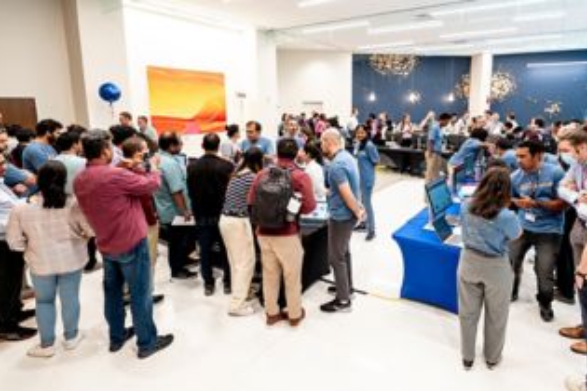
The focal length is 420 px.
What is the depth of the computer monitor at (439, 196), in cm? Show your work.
Opposite edges: (435, 179), (444, 215)
True size ≈ 29.4 cm
Apparent size = sqrt((444 - 435)^2 + (215 - 179)^2) = 37 px
Depth = focal length * true size / apparent size = 420 * 29.4 / 37 = 333.7 cm
